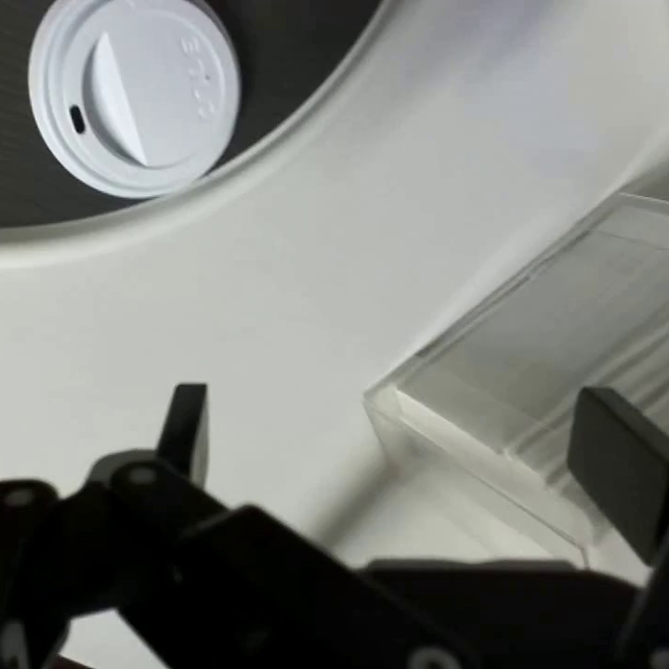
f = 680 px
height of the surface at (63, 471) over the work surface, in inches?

0.0

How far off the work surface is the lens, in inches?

12.3

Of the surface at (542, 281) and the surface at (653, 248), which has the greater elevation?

surface at (653, 248)

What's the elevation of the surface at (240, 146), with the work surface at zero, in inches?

0.9

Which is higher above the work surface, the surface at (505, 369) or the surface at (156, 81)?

surface at (505, 369)

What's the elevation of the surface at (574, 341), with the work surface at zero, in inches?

2.9

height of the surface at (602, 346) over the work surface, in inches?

3.6

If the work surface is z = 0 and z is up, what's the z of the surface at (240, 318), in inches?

0.0

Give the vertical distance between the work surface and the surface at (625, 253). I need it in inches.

1.9

